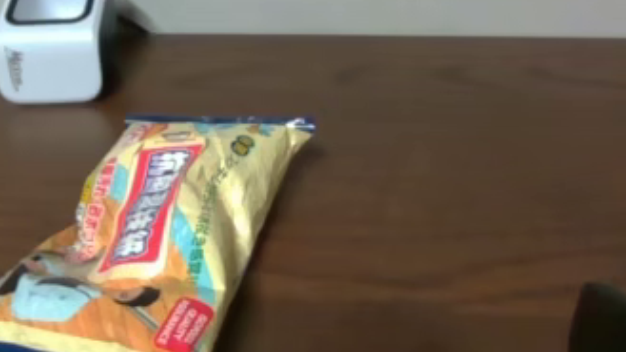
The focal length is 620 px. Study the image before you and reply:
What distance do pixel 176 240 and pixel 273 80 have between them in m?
0.256

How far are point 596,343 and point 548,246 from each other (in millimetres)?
275

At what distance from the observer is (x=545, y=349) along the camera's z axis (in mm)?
301

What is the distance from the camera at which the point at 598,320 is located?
94mm

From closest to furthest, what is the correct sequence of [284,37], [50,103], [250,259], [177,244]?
[177,244] → [250,259] → [50,103] → [284,37]

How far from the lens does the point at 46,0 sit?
471mm

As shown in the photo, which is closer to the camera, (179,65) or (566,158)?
(566,158)

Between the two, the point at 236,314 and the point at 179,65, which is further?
the point at 179,65

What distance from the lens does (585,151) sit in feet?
1.418

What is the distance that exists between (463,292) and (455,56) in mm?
283

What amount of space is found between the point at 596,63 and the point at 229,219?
38.0 centimetres

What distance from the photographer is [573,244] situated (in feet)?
1.174

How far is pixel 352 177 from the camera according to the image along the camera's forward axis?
405 millimetres

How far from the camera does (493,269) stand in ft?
1.121

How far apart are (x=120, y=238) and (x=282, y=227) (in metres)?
0.101

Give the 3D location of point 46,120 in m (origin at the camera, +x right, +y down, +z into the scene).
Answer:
(-0.211, -0.043, 0.465)

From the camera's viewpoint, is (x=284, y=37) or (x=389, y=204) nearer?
(x=389, y=204)

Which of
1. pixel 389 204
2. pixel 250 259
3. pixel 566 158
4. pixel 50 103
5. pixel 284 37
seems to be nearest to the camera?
pixel 250 259

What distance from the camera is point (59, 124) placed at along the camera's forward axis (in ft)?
1.509

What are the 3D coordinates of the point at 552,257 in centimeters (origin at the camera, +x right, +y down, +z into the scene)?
(12.6, 4.3, 34.9)

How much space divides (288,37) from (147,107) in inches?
6.82

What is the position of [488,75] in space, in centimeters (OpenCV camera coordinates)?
(14.3, -8.4, 52.5)

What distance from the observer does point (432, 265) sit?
343mm
